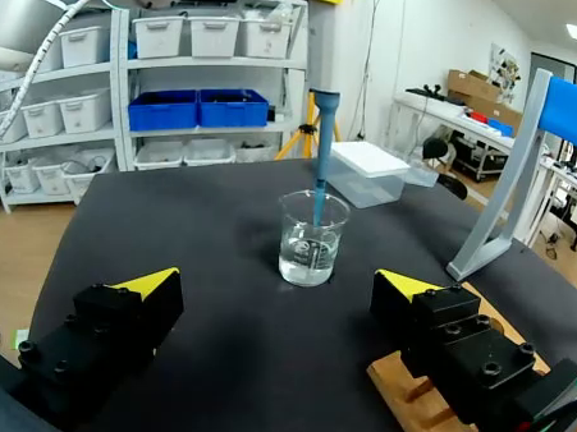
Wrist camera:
I'd like the distance from the camera to pixel (360, 134). Measure in inches. A rough figure will do.
97

I'd like to know which is nearer the camera: pixel (111, 41) or the pipette at pixel (328, 35).
pipette at pixel (328, 35)

How far is the pipette at pixel (328, 35) from pixel (275, 134)? Measure in inches. A rough figure will do.
80

I want to know how far pixel (275, 134) is from the camera. Measure in inches. A rough figure will do.
83

How far off is pixel (188, 355) from whoever took this picture? Measure in inches. A rough figure will do.
8

Which is further off, pixel (499, 277) or pixel (264, 334)?
pixel (499, 277)

Is it more than 5 inches from the camera to pixel (347, 329)?
yes

How far apart are pixel (111, 41) and pixel (264, 334) in real space, point to point? Measure in inches. A rough figure will do.
64

